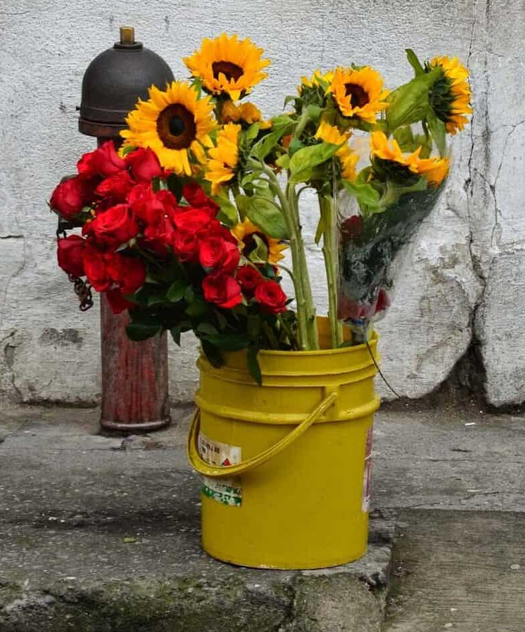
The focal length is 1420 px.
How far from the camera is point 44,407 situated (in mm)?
5124

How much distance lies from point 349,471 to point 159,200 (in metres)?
0.85

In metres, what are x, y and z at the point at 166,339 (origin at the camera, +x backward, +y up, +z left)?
(-4.82, -0.08, 0.33)

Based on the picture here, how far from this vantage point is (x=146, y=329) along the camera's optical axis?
135 inches

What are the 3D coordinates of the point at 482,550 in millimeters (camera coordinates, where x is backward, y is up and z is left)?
(-3901, -647, -607)

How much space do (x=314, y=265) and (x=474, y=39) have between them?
3.12ft

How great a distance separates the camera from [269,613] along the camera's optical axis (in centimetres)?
348

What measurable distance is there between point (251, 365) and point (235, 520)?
0.43m

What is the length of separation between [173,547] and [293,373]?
63cm

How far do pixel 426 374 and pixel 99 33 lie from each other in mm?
1663

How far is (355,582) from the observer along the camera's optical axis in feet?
11.7

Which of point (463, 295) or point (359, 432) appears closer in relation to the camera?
point (359, 432)

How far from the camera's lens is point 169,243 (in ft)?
10.8

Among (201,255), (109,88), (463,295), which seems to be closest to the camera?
(201,255)

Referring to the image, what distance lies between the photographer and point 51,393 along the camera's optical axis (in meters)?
5.11

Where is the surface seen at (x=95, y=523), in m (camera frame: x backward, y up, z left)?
(-3.94, -0.58, 0.46)

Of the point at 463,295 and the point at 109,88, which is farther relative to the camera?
the point at 463,295

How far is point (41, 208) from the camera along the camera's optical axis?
195 inches

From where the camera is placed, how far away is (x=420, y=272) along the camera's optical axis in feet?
16.4

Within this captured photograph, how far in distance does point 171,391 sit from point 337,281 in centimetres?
172

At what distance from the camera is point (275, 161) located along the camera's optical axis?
357 centimetres

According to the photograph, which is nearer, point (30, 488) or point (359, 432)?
point (359, 432)

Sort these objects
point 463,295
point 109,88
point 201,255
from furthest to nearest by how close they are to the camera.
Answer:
1. point 463,295
2. point 109,88
3. point 201,255
